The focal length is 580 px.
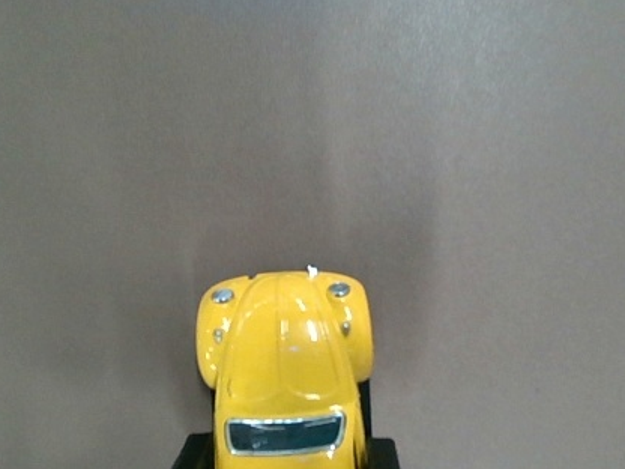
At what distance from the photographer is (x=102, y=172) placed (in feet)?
0.552

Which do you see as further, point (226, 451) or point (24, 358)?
point (24, 358)

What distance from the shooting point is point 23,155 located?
0.168m

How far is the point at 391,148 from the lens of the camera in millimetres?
167

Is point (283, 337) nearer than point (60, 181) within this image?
Yes

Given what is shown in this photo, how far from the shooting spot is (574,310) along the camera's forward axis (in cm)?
16.9

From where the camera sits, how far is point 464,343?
169 mm

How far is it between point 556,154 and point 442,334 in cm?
6.2

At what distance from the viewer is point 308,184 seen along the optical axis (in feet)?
0.550

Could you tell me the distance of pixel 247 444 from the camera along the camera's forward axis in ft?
0.446

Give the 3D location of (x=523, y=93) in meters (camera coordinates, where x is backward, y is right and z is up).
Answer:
(-0.167, 0.061, 0.040)

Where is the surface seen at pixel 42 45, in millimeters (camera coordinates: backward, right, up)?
(-168, -76, 53)

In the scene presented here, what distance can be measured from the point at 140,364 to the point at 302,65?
9.8cm

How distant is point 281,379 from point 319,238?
4.6 centimetres

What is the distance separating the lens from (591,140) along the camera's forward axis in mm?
167

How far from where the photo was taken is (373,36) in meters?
0.167

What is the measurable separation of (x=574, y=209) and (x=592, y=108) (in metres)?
0.030

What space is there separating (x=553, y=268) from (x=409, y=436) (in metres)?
0.066

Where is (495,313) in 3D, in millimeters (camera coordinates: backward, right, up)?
(-169, 54, -23)

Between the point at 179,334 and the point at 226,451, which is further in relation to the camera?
the point at 179,334
